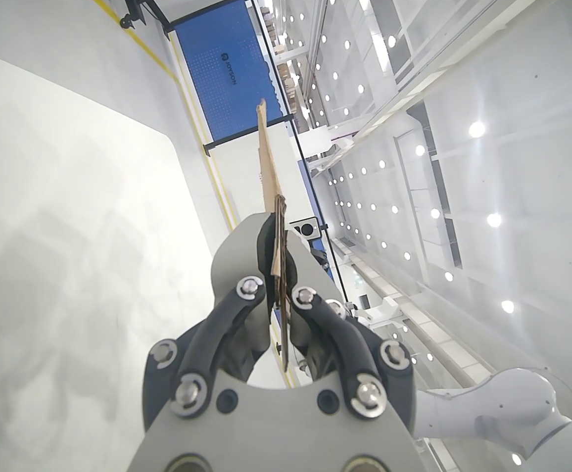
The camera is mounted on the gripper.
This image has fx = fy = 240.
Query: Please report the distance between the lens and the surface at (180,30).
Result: About 9.1 feet.
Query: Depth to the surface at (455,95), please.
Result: About 12.0 feet.
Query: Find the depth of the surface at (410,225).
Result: About 18.3 feet.
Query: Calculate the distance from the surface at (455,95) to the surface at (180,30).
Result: About 13.6 feet.
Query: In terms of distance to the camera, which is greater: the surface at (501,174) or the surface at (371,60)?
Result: The surface at (371,60).
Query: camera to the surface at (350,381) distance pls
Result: About 0.2 feet.
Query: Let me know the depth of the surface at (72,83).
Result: About 3.5 feet.
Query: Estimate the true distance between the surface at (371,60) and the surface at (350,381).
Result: About 19.4 feet.
